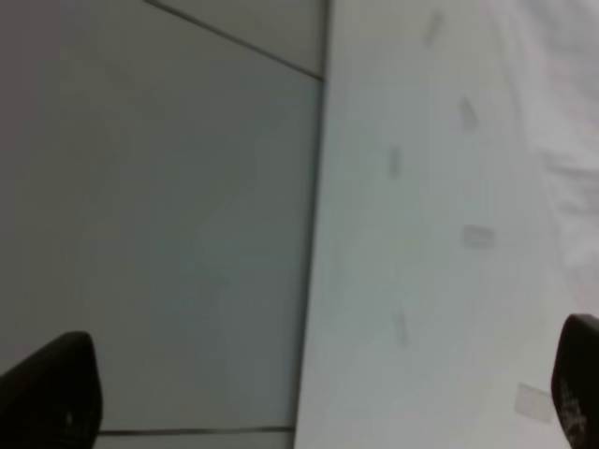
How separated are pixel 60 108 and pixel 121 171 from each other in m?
0.071

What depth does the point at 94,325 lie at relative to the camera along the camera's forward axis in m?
0.489

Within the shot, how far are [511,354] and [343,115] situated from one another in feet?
0.993

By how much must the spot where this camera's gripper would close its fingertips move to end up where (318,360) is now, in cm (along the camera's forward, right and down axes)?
(45.4, 1.1, 10.5)

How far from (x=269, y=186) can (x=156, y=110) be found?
0.473 ft

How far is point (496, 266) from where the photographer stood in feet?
1.448

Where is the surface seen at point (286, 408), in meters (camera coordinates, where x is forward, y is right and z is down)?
(0.617, -0.019, 0.195)

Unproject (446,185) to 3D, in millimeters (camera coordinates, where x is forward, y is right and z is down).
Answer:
(487, 122, -36)

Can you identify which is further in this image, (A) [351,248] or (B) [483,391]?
(A) [351,248]

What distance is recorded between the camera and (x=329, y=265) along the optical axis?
587 millimetres

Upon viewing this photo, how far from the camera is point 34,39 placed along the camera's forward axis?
46.7cm

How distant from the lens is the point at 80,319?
482 millimetres

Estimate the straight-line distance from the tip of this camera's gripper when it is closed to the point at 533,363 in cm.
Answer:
33.3

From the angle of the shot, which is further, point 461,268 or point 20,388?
point 461,268

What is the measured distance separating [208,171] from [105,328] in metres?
0.179

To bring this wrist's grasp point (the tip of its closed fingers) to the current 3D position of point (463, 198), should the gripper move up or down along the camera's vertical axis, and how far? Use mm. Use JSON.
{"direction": "up", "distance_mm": 54}

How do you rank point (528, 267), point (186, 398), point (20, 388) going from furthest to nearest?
point (186, 398)
point (528, 267)
point (20, 388)

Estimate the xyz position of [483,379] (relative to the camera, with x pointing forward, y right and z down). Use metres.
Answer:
(0.435, 0.136, 0.115)

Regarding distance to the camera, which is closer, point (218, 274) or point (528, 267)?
point (528, 267)

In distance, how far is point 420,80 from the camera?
52.8cm

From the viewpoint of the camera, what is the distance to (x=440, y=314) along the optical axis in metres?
0.473

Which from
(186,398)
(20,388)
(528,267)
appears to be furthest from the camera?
(186,398)

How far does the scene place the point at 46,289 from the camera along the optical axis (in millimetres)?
465

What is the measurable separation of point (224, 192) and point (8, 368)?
0.247 m

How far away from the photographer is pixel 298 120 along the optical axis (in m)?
0.648

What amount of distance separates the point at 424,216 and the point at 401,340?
0.111 metres

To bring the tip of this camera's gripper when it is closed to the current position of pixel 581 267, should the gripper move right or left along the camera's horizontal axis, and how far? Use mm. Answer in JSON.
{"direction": "right", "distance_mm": 185}
